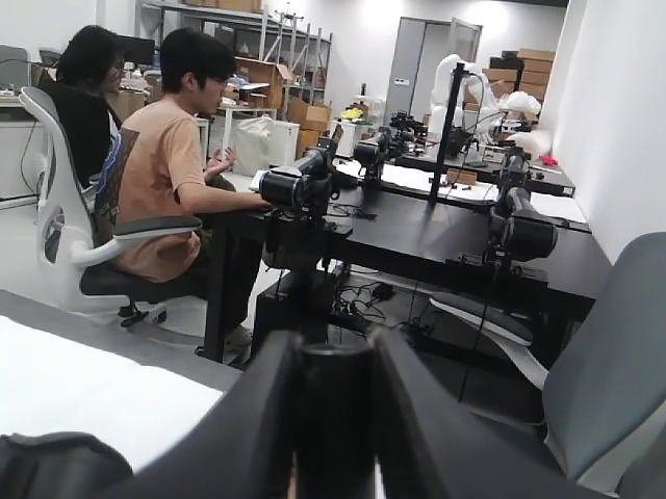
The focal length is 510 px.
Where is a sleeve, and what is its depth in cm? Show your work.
Position in the image: (183, 160)
Edges: (164, 157), (199, 153)
Size in the image = √((199 − 164)² + (157 − 153)²) = 35 px
True size ≈ 10.3 cm
Distance from the camera = focal length × true size / size in the image = 510 × 10.3 / 35 = 150.1 cm
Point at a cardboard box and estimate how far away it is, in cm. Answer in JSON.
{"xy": [539, 54], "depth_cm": 570.9}
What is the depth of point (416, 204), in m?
1.997
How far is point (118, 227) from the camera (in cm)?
153.5
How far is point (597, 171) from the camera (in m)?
2.187
